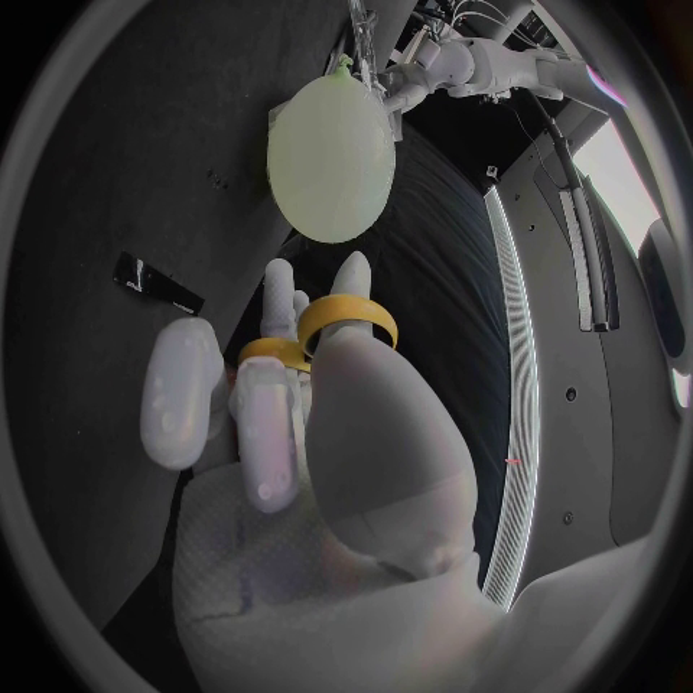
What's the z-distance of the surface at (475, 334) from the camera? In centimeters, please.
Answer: 111.0 cm.
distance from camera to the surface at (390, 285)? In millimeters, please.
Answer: 934 mm.
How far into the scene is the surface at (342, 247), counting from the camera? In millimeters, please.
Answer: 868 mm.
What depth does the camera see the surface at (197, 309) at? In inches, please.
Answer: 9.0 in.
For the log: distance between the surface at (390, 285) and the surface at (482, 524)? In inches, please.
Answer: 50.8 in.
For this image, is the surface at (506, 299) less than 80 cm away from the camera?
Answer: No.
